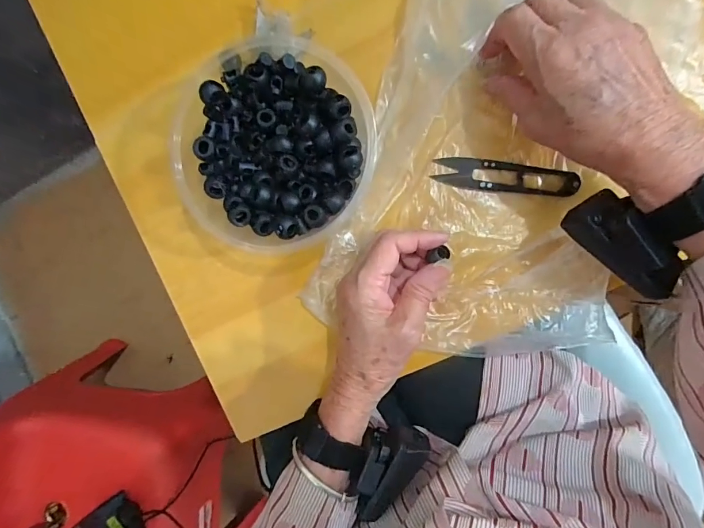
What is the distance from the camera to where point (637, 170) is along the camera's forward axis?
0.700 feet

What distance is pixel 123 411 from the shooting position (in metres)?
0.762

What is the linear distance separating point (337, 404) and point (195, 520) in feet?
1.668

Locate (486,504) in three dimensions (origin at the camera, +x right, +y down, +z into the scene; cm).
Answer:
(8.9, 15.9, 26.2)

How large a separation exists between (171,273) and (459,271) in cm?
24.6

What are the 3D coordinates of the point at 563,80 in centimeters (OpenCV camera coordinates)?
(11.7, -10.1, 21.9)

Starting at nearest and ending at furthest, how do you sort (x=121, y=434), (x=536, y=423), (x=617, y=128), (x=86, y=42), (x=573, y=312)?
(x=617, y=128), (x=573, y=312), (x=536, y=423), (x=86, y=42), (x=121, y=434)

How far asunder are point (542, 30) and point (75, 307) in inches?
45.51

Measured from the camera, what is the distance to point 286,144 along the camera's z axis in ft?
0.960

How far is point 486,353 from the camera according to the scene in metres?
0.349

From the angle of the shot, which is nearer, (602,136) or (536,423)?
(602,136)

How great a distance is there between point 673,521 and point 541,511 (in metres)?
0.094

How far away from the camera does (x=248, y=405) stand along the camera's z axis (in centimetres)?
34.9

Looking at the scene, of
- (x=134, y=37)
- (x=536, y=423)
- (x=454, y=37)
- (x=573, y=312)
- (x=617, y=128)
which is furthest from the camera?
(x=134, y=37)

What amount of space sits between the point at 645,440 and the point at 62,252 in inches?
46.53

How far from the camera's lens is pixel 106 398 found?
2.430 feet

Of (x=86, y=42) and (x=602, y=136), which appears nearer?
(x=602, y=136)

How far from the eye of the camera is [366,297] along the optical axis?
0.262 meters

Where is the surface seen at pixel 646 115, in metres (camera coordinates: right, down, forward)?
(0.156, -0.078, 0.210)

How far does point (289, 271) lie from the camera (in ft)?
1.102

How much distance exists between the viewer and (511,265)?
30.1 centimetres

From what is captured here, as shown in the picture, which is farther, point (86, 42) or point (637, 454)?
point (86, 42)

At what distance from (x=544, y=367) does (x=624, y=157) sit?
19.3cm
